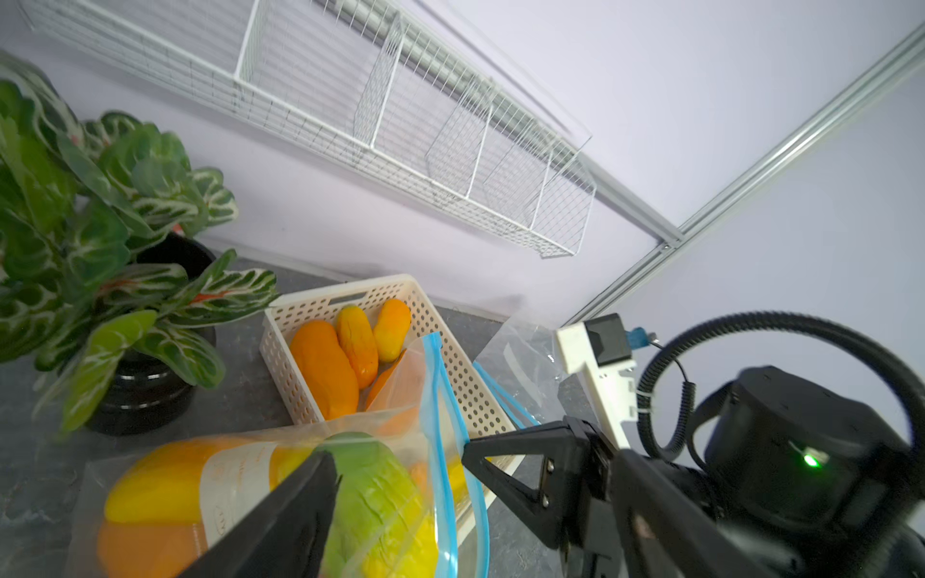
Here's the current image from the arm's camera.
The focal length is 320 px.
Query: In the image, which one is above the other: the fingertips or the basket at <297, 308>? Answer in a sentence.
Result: The basket at <297, 308> appears above the fingertips in the image.
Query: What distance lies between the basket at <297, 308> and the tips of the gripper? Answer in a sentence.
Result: The basket at <297, 308> is located 41.0 cm from the end effector's fingertips.
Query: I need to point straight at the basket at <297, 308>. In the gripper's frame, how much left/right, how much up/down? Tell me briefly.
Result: You'd move 22.8 cm to the left and 13.4 cm down.
